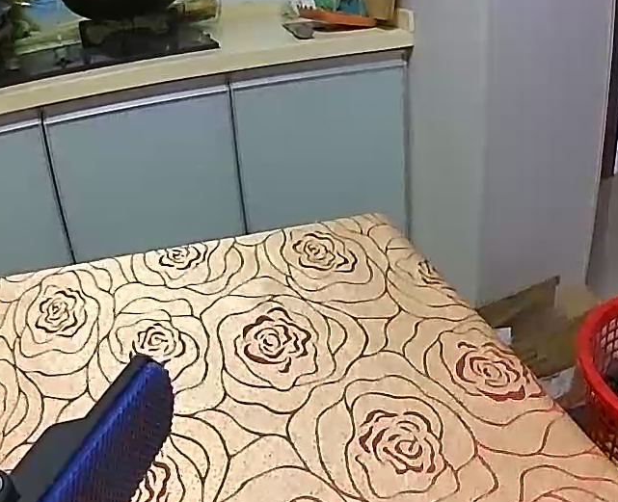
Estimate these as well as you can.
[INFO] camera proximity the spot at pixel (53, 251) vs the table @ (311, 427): the table @ (311, 427)
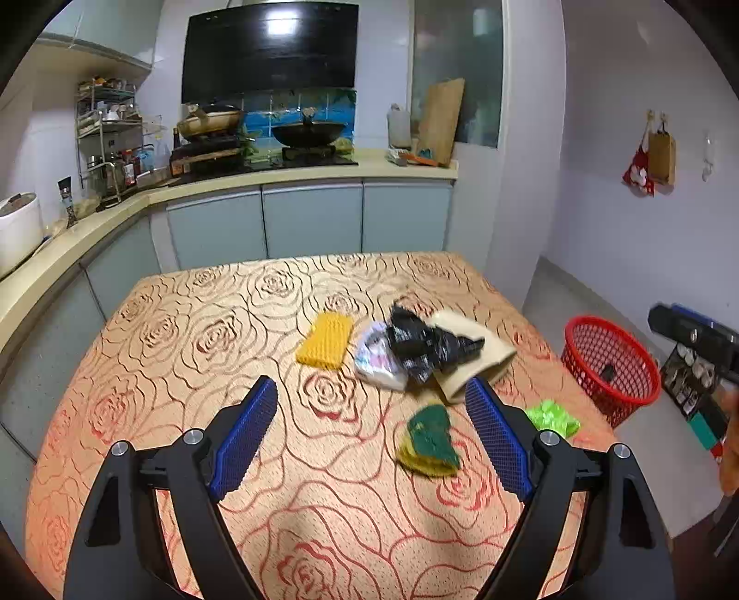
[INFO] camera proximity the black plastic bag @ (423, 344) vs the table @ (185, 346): the black plastic bag
